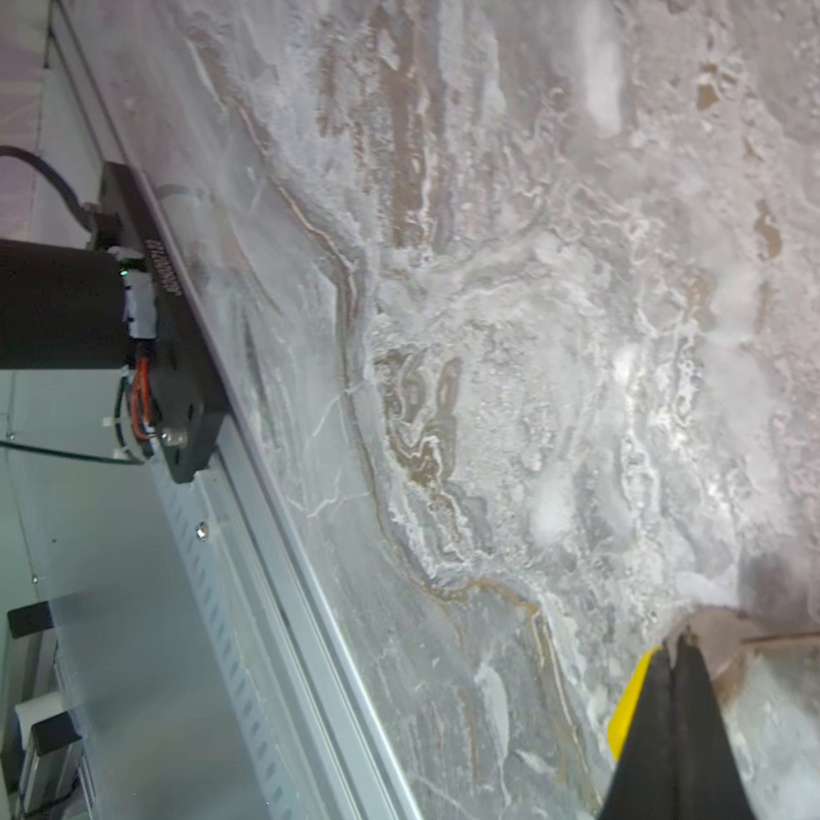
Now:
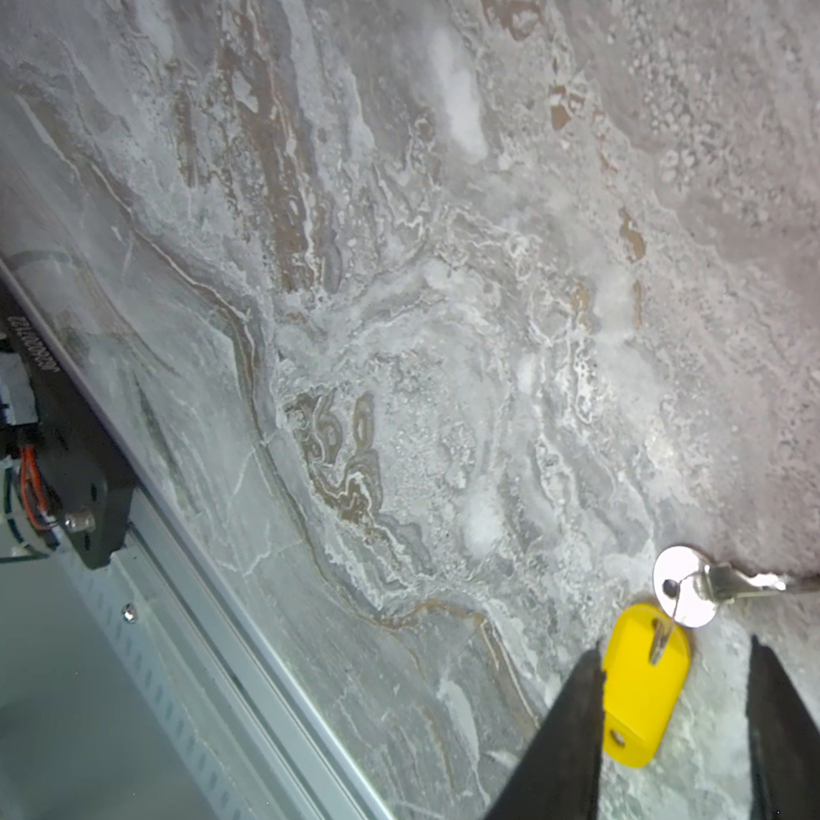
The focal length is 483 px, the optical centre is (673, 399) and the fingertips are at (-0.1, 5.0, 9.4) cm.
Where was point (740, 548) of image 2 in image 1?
out of view
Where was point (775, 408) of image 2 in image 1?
out of view
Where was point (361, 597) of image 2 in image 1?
[416, 561]
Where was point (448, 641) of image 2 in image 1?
[496, 626]
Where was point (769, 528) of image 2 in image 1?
out of view
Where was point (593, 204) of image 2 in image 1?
[729, 193]
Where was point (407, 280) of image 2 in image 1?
[515, 250]
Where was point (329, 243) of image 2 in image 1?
[444, 204]
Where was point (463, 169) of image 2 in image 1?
[592, 143]
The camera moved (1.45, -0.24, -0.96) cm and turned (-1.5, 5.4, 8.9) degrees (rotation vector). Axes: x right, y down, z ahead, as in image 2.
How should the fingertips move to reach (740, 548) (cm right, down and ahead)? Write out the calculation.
In image 1: out of view, so can't triangulate
Estimated depth ≈ 11.3 cm
Right of the camera ≈ 1.6 cm
Down from the camera ≈ 3.3 cm
Offset = (right, down, depth) - fingertips = (1.6, 3.3, 11.3) - (-0.1, 5.0, 9.4) = (1.7, -1.7, 1.9) cm
Between the fingers? no
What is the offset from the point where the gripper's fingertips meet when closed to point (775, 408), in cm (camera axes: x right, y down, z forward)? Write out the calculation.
In image 1: out of view, so can't triangulate
Estimated depth ≈ 10.5 cm
Right of the camera = (x - centre x) * depth / focal length = (775 - 673) * 10.5 / 483 = 2.2 cm
Down from the camera = (y - centre y) * depth / focal length = (408 - 399) * 10.5 / 483 = 0.2 cm
Offset = (right, down, depth) - fingertips = (2.2, 0.2, 10.5) - (-0.1, 5.0, 9.4) = (2.3, -4.8, 1.1) cm
Between the fingers? no
